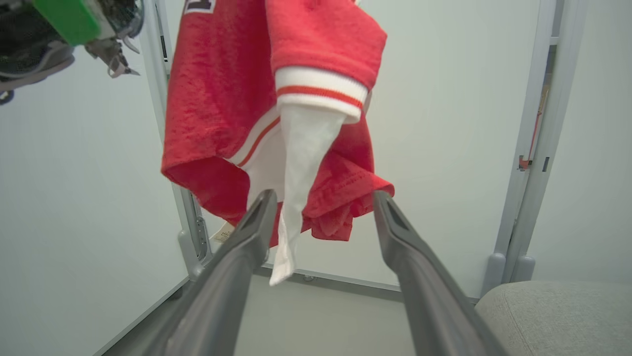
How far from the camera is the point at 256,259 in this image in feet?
0.288

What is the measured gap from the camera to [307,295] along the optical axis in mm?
870

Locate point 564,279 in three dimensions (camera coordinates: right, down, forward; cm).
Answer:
(65.2, 21.8, 60.1)

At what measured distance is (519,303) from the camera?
357mm

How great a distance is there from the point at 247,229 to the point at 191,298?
0.030m

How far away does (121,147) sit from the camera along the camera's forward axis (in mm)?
613

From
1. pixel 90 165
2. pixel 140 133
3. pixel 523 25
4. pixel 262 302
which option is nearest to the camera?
pixel 523 25

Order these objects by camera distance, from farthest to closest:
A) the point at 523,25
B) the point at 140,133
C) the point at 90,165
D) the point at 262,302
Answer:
the point at 262,302 > the point at 140,133 > the point at 90,165 > the point at 523,25

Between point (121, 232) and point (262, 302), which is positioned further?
point (262, 302)

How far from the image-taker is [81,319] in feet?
1.799

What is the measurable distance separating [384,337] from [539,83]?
74.2cm

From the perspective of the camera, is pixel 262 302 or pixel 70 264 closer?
pixel 70 264

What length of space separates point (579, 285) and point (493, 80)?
1.429ft

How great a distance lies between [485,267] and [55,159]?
1.079m

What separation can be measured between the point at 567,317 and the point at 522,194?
0.367 meters

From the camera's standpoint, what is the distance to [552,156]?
533mm

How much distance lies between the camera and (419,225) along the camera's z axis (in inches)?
26.81

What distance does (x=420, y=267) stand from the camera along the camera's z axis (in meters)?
0.069

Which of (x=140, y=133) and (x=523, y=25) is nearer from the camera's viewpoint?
(x=523, y=25)

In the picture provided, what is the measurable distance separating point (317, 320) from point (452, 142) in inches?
25.56

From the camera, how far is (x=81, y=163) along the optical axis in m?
0.533

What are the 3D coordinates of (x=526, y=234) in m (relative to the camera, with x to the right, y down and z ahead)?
(0.538, 0.098, 0.602)

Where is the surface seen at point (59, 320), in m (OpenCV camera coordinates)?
(-0.578, 0.279, 0.504)
